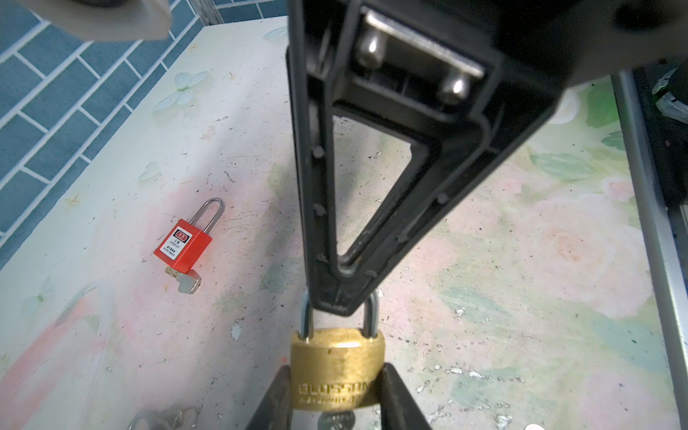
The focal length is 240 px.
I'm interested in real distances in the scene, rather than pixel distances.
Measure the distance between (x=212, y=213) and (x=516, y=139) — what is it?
309mm

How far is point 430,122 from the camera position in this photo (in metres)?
0.064

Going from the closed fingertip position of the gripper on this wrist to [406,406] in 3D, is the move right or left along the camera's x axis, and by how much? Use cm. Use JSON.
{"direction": "right", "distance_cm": 2.1}

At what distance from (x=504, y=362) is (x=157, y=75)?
0.731 metres

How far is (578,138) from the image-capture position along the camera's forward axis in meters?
0.232

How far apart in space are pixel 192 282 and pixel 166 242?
0.052 meters

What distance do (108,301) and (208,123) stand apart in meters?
0.267

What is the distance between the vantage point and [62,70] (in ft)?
1.279

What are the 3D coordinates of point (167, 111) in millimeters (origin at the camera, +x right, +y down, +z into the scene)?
(-298, -205, 430)

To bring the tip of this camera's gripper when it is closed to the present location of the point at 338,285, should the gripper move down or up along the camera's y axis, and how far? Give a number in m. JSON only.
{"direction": "up", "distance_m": 0.036}

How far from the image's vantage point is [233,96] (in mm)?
404

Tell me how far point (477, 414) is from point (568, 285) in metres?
0.114

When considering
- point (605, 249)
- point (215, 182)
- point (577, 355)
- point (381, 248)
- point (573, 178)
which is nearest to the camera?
point (381, 248)

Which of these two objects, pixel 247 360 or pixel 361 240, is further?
pixel 247 360

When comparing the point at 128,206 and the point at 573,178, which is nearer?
the point at 573,178

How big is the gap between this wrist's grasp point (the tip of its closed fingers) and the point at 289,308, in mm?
136

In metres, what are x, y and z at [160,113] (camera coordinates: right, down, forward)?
(-0.313, -0.206, 0.434)

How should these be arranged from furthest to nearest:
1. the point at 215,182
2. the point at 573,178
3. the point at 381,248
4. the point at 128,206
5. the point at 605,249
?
the point at 128,206
the point at 215,182
the point at 573,178
the point at 605,249
the point at 381,248

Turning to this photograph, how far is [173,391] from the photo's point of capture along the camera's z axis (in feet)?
0.706

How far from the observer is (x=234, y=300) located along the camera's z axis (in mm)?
240

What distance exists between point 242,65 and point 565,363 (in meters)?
0.568

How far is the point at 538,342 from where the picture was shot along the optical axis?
0.564 ft

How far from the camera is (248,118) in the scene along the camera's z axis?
1.202ft

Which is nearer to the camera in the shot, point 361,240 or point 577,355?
point 361,240

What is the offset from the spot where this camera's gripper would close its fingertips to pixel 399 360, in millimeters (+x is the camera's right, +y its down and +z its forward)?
(51, 39, 92)

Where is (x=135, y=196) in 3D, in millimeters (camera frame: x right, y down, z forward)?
(-288, -53, 348)

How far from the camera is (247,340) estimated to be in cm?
22.0
